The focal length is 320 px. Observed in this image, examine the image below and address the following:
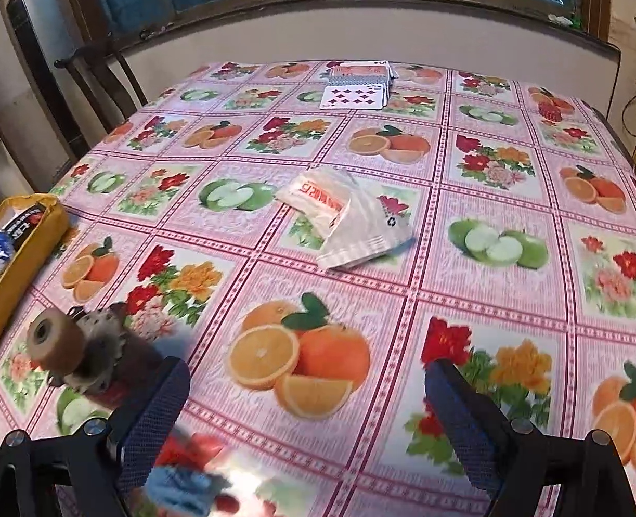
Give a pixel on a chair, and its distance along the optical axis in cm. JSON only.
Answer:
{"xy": [105, 79], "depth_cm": 101.2}

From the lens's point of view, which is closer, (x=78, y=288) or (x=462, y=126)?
(x=78, y=288)

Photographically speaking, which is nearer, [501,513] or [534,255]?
[501,513]

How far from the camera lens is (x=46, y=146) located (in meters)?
1.504

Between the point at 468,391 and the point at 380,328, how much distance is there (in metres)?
0.115

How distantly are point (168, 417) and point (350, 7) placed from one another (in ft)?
4.441

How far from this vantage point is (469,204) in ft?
0.861

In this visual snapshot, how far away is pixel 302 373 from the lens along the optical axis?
187 millimetres

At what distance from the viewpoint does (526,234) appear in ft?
0.752

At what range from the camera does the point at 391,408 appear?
166 millimetres

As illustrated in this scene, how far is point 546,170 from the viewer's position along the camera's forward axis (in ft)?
0.913

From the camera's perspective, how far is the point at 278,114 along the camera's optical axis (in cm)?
42.4

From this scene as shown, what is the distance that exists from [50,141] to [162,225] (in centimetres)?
223.2

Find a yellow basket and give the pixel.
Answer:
(11, 277)

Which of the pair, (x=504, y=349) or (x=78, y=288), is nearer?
(x=504, y=349)

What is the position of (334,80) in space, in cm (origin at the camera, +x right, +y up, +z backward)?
(2.8, 27.8, -44.7)

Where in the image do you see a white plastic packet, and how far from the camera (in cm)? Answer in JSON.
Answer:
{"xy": [344, 209], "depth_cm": 21.9}

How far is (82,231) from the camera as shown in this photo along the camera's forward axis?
1.068ft

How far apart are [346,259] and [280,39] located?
1.342 m

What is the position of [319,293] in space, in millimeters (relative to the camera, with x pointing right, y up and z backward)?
(1, -24, -223)
